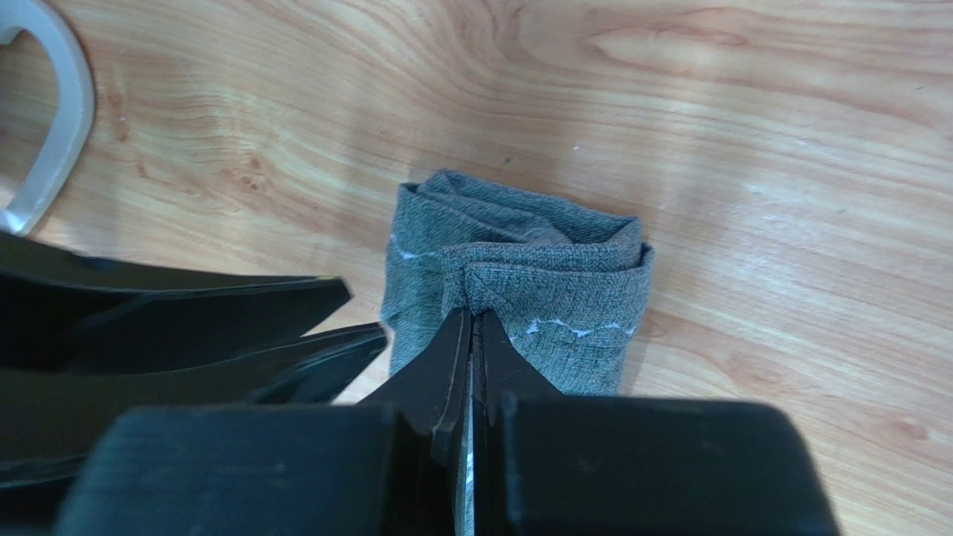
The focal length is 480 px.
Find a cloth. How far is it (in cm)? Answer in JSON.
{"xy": [501, 248], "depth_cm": 14.4}
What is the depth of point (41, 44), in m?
0.25
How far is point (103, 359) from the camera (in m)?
0.12
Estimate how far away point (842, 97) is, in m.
0.14
